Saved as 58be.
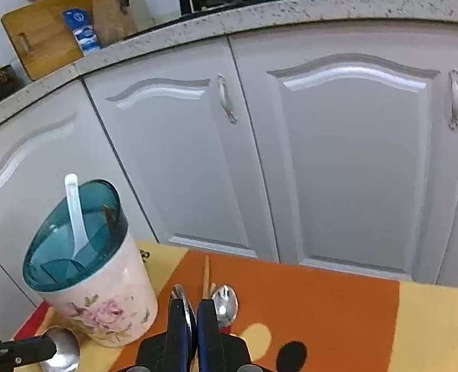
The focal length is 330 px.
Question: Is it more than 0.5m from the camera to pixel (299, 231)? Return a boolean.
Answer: true

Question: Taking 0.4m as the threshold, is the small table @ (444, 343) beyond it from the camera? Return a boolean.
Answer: false

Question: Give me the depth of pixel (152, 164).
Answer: Maybe 0.891m.

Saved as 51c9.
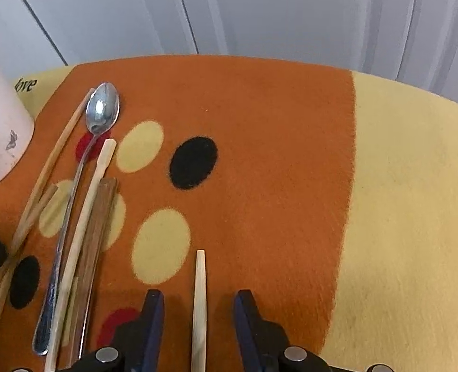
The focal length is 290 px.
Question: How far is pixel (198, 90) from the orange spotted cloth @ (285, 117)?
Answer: They're about 0.066m apart.

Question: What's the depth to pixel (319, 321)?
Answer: That's 0.114m.

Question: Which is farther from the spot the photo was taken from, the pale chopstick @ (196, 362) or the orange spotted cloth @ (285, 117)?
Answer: The orange spotted cloth is farther.

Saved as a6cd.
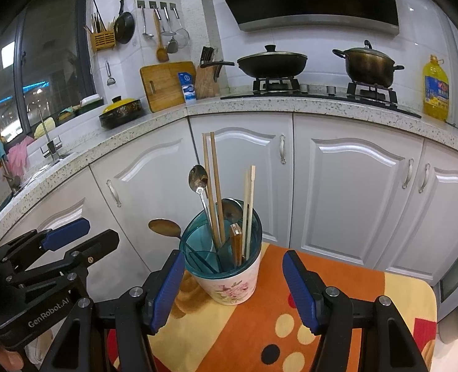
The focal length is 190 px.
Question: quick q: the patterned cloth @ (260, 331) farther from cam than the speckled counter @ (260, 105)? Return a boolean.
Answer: false

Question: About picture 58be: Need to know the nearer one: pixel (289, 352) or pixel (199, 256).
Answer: Should be pixel (289, 352).

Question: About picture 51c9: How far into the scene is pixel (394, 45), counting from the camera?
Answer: Maybe 0.447m.

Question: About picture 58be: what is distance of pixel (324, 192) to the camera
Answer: Roughly 0.698m.

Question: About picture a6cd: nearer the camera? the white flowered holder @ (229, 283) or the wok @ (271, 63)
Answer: The white flowered holder is closer.

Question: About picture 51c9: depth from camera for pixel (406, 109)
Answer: It's roughly 0.171m from the lens.

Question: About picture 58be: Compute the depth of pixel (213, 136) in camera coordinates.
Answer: Roughly 0.744m from the viewpoint.

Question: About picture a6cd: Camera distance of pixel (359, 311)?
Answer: 0.057m, roughly.

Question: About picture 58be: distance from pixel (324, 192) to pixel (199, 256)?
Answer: Straight line: 0.395m.

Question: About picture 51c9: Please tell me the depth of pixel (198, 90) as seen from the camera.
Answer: About 0.201m from the camera.

